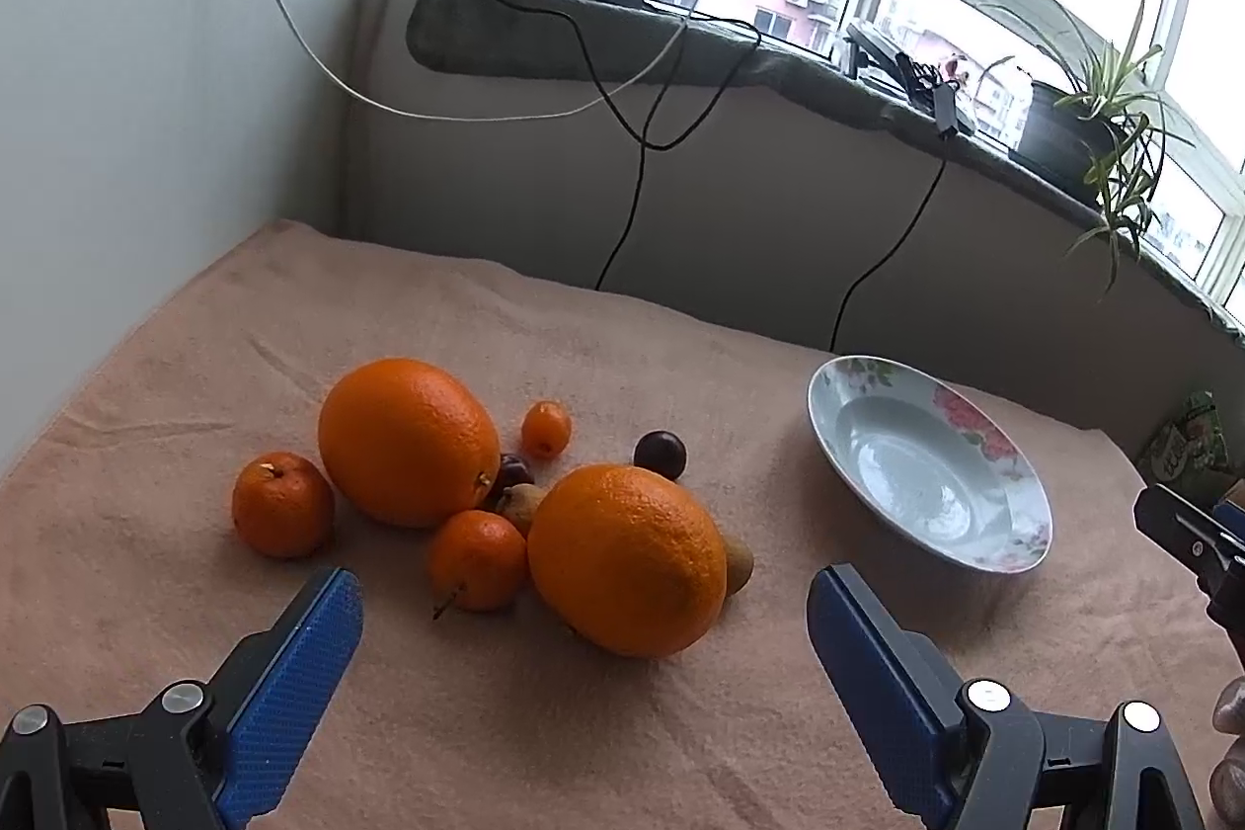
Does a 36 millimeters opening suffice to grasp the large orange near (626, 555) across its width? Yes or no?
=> No.
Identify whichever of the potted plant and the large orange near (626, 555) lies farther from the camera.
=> My answer is the potted plant.
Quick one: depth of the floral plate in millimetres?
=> Around 351 millimeters.
